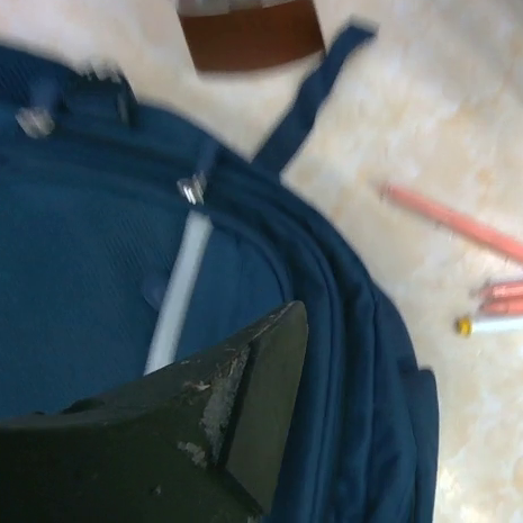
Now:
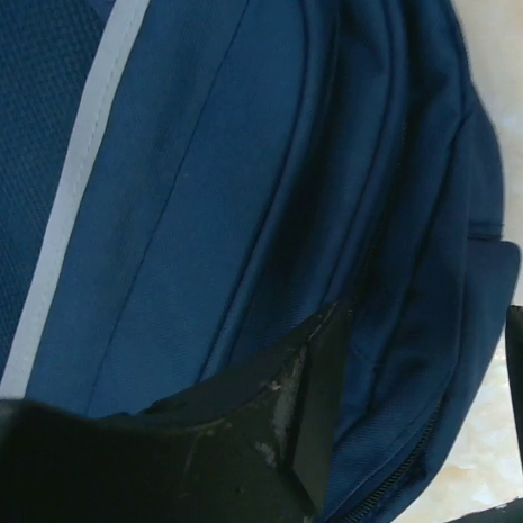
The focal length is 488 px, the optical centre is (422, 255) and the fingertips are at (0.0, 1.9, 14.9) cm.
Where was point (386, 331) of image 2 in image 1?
[366, 446]
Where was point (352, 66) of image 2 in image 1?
[306, 293]
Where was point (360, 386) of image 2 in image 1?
[359, 495]
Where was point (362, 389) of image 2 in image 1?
[361, 497]
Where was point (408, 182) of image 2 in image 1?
[355, 349]
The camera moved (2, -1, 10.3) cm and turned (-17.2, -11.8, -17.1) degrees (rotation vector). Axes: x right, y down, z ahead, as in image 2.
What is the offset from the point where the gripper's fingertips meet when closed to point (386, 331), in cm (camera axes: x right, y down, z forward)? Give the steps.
Match in image 1: (366, 446)
Lens distortion: small
Without the rotation = (366, 446) rotated by (17.2, 11.8, 17.1) degrees = (438, 283)
Shift in x = 438 - 386 = 52 px
Pixels from centre = 438 - 422 = 16 px
Depth = (focal length * move right - pixels from centre * move ahead) / shift = (488 * 2 - 16 * 10.3) / 52 = (976 - 164.8) / 52 = 811.2 / 52 = 15.6 cm
Right of the camera = (x - centre x) * depth / focal length = (386 - 422) * 15.6 / 488 = -1.2 cm
Down from the camera = (y - centre y) * depth / focal length = (331 - 255) * 15.6 / 488 = 2.4 cm
Offset = (right, down, depth) - fingertips = (-1.2, 2.4, 15.6) - (0.0, 1.9, 14.9) = (-1.2, 0.5, 0.7) cm
Between the fingers? yes
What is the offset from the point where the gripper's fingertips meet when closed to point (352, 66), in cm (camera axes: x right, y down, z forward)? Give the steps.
Match in image 1: (306, 293)
Lens distortion: small
Without the rotation = (306, 293) rotated by (17.2, 11.8, 17.1) degrees = (422, 126)
Shift in x = 422 - 352 = 70 px
Pixels from centre = 422 - 422 = 0 px
Depth = (focal length * move right - pixels from centre * move ahead) / shift = (488 * 2 - 0 * 10.3) / 70 = (976 - 0) / 70 = 976 / 70 = 13.9 cm
Right of the camera = (x - centre x) * depth / focal length = (352 - 422) * 13.9 / 488 = -2.0 cm
Down from the camera = (y - centre y) * depth / focal length = (66 - 255) * 13.9 / 488 = -5.4 cm
Offset = (right, down, depth) - fingertips = (-2.0, -5.4, 13.9) - (0.0, 1.9, 14.9) = (-2.0, -7.3, -1.0) cm
Between the fingers? no
